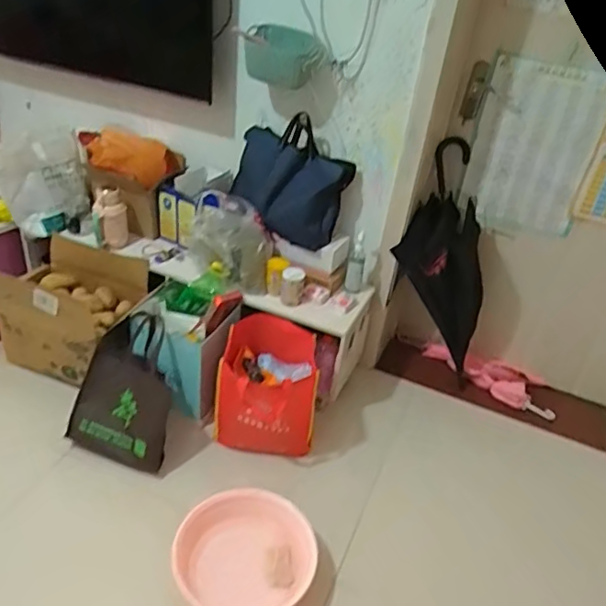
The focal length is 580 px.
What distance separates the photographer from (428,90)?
5.151 feet

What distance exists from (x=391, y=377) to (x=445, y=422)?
246 mm

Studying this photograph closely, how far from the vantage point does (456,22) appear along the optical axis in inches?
58.34

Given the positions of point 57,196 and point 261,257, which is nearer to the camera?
point 261,257

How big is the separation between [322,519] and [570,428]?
1.04 metres

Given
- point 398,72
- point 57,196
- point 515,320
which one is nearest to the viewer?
point 398,72

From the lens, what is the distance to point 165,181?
5.822ft

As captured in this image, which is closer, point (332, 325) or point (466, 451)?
point (332, 325)

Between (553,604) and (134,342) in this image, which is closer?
(134,342)

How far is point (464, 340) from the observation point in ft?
6.64

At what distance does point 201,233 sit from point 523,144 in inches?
40.04

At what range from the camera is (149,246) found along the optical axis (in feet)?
6.19

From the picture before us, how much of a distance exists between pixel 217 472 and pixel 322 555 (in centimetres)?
42.4

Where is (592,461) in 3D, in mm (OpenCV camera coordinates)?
(997, 545, 1998)

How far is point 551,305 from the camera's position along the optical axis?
80.48 inches

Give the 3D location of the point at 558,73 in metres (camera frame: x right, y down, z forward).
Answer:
(0.731, -0.655, 1.658)

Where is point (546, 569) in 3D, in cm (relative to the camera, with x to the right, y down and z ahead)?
(85.7, 93.8, 204.0)

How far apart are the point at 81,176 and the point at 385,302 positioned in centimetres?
108.9

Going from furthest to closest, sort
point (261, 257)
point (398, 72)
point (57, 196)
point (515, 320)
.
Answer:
point (515, 320)
point (57, 196)
point (261, 257)
point (398, 72)

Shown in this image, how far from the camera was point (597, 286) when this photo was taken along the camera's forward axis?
1.95 metres

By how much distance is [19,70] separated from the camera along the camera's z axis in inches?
83.77

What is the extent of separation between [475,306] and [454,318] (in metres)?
0.08

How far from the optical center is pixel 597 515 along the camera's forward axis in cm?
198.0
